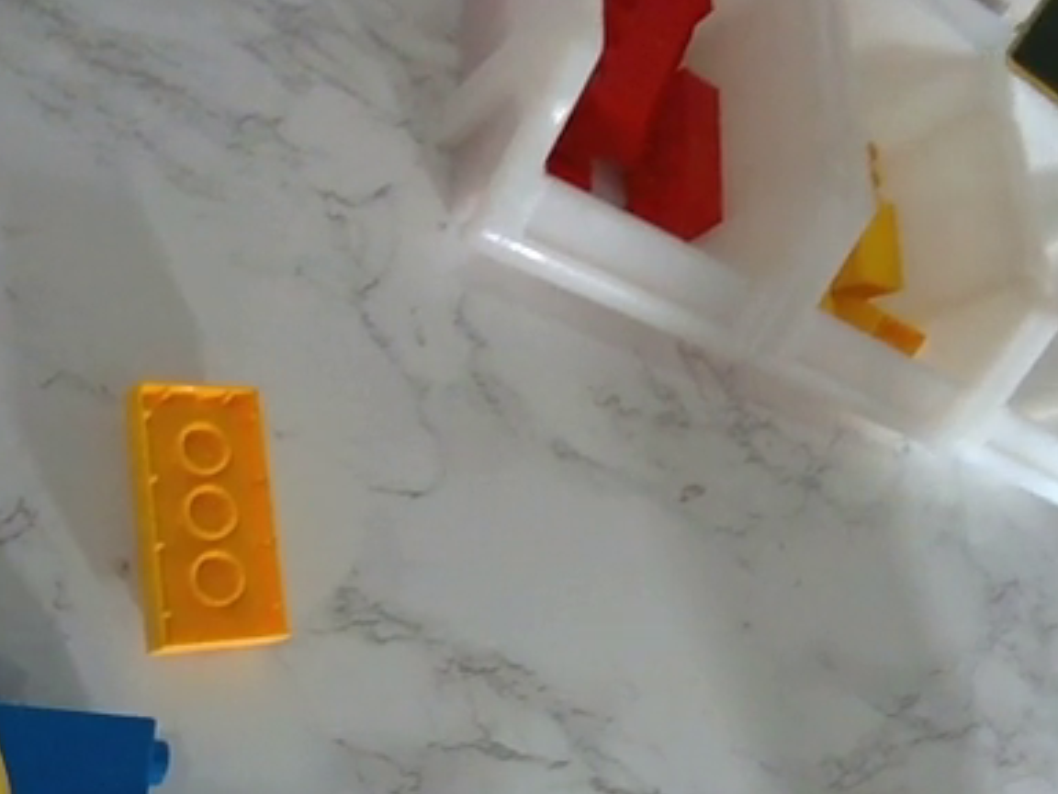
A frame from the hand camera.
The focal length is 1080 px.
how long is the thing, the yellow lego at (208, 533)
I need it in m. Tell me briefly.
Roughly 0.063 m at its longest.
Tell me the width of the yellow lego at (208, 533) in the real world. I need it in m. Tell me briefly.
Best guess: 0.031 m.
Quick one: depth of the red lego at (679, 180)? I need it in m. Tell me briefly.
Approximately 0.385 m.
